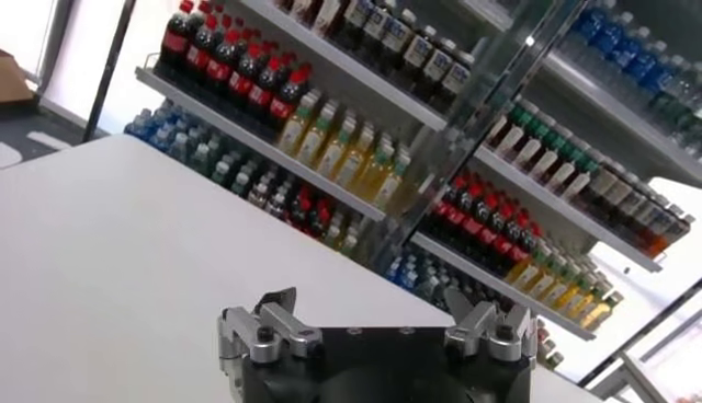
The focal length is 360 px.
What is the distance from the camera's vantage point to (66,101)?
5.753 feet

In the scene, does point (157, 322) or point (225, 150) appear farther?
point (225, 150)

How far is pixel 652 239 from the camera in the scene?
1291 mm

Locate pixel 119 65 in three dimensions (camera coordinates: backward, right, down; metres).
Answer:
(-1.594, -1.033, -0.632)

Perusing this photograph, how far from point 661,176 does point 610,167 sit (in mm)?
497

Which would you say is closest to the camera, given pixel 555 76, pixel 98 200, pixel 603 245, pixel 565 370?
pixel 98 200

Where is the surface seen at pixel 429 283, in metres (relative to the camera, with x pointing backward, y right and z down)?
(-1.327, 0.286, 0.278)

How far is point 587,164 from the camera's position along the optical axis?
3.966ft

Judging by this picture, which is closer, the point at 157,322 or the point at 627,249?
the point at 157,322

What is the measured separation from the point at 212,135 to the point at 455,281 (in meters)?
1.089

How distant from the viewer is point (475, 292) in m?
1.490

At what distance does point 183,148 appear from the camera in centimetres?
118.9

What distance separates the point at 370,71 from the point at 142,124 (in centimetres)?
75.4

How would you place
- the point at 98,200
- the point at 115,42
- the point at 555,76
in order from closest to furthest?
1. the point at 98,200
2. the point at 115,42
3. the point at 555,76

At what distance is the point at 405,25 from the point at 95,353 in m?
1.066

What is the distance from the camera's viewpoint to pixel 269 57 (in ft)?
3.735

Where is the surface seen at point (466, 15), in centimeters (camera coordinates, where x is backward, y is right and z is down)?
(-114.5, 36.8, -61.0)

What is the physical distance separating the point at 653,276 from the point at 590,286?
0.799m

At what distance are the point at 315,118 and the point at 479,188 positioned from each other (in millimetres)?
617

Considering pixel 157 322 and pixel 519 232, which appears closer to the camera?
pixel 157 322

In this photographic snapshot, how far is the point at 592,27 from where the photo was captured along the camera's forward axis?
1092mm

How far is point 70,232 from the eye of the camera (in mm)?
403

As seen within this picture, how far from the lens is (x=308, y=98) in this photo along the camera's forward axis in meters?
1.118
